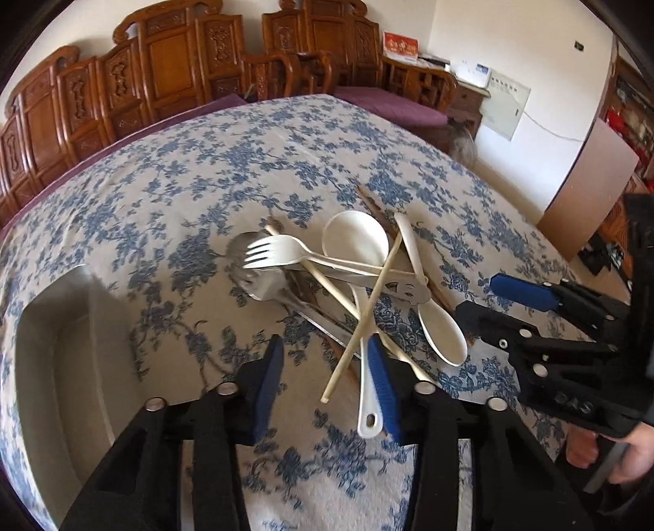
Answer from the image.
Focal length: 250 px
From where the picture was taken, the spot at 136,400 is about 115 millimeters away.
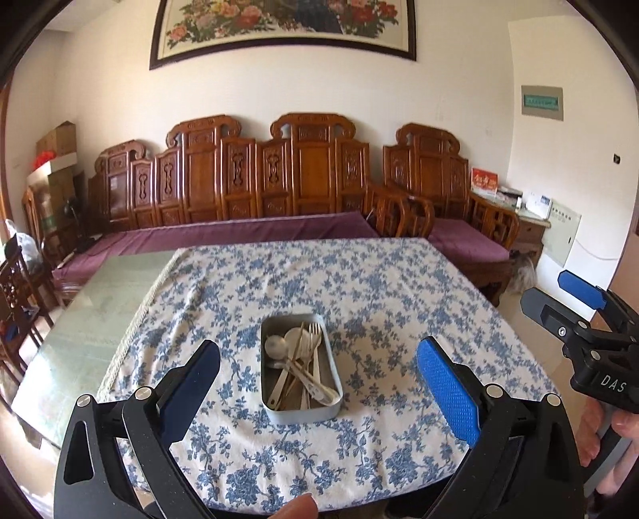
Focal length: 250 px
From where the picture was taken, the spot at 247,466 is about 264 millimeters away.
